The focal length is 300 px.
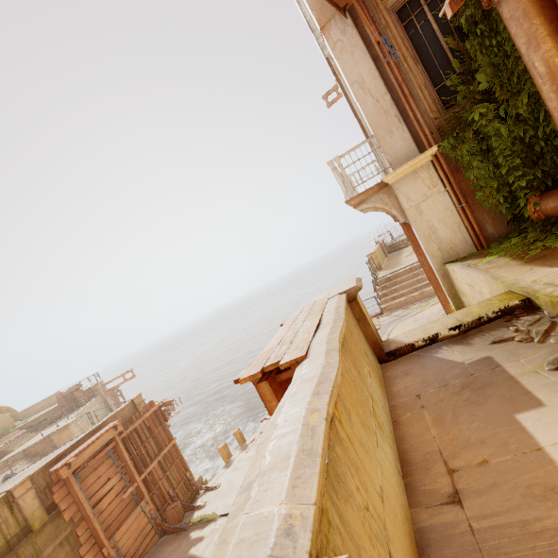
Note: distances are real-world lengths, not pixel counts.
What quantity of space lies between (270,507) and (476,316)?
153 inches

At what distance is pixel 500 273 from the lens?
15.3 ft

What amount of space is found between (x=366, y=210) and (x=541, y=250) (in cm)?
605

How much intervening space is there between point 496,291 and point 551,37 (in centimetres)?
343

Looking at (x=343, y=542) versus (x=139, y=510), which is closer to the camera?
(x=343, y=542)

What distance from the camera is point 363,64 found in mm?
6881

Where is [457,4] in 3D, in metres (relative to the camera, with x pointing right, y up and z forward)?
(2.49, 3.82, 4.13)

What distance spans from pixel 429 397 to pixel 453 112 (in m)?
6.12

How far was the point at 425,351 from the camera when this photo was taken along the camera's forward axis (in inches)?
154

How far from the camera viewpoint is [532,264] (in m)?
4.37

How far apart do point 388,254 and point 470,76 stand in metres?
19.0

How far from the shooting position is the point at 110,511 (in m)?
11.2

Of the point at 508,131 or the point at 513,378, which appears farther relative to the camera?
the point at 508,131

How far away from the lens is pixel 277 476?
1.07 metres

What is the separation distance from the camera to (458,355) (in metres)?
3.44

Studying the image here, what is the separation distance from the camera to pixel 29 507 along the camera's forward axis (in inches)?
372

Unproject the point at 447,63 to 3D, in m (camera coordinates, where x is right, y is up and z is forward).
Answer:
(3.64, 4.65, 6.44)

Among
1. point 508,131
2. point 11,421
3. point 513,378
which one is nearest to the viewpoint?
point 513,378

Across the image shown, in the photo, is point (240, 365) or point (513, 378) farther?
point (240, 365)

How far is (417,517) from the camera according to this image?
6.28 feet

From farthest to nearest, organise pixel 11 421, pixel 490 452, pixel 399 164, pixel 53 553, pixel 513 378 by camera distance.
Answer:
pixel 11 421, pixel 53 553, pixel 399 164, pixel 513 378, pixel 490 452

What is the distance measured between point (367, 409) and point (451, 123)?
22.0 ft

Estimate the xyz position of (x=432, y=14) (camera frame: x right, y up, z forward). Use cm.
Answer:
(328, 562, 632)
